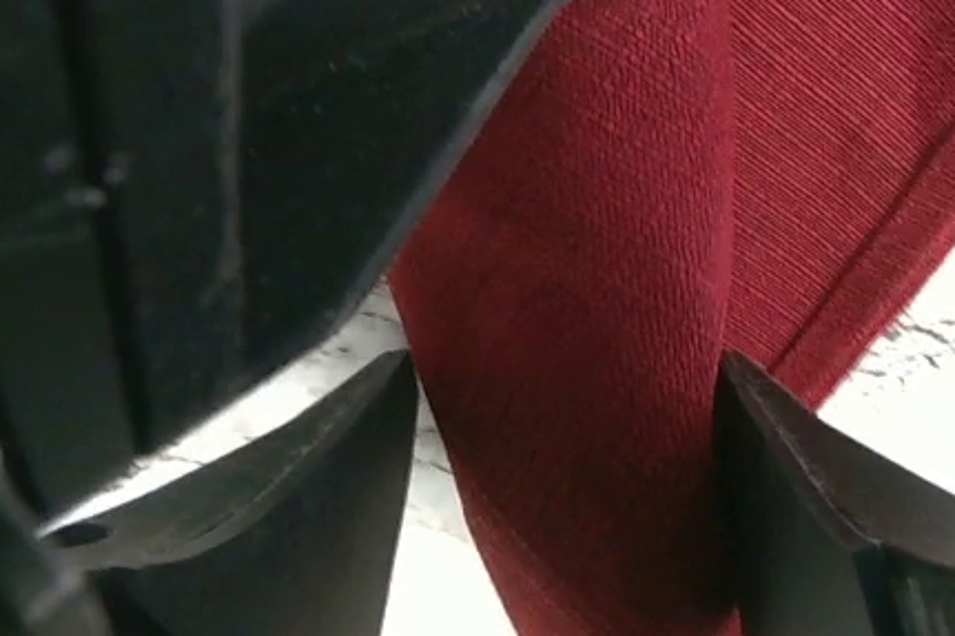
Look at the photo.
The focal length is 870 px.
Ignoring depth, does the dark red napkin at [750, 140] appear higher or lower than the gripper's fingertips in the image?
higher
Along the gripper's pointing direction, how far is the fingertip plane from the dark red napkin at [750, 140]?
around 1.0 inches
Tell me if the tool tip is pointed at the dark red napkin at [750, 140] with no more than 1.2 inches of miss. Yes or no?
no
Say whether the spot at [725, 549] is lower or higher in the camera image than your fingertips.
lower
